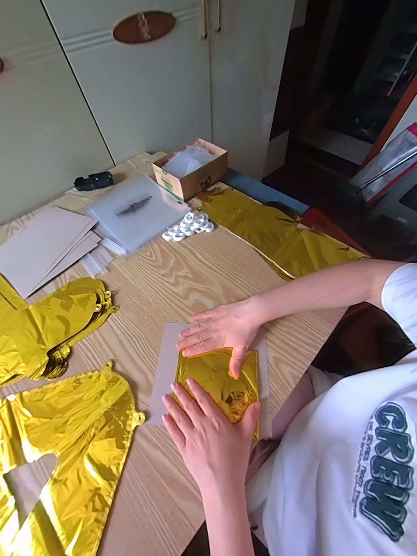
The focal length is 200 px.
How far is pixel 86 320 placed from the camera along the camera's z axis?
40.9 centimetres

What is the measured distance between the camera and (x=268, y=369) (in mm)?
351

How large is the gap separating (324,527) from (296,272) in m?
0.378

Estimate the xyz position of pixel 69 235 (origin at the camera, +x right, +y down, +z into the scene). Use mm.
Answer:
(-367, -111, 536)

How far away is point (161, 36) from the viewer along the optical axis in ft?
2.060

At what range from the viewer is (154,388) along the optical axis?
0.346 metres

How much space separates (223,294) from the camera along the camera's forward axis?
1.412ft

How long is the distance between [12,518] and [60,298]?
1.086 ft

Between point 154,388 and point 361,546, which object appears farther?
point 154,388

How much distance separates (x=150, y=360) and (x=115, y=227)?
0.367 meters

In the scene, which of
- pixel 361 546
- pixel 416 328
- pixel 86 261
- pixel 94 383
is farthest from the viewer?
pixel 86 261

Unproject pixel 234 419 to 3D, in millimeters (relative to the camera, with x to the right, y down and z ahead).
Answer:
(40, 217, 312)

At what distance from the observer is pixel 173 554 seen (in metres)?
0.249

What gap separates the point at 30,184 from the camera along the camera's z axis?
581mm

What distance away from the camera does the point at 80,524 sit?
0.875 ft

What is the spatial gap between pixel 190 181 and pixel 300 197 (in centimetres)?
194.7

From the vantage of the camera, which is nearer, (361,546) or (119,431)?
(361,546)

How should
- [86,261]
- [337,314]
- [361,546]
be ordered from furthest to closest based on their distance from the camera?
[86,261] > [337,314] > [361,546]

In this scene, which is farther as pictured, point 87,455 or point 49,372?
point 49,372

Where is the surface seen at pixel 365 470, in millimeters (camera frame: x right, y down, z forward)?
(173, 212, 224)

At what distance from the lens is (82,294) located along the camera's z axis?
1.450 ft

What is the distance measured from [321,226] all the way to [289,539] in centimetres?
99.1

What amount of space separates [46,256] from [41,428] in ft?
1.217
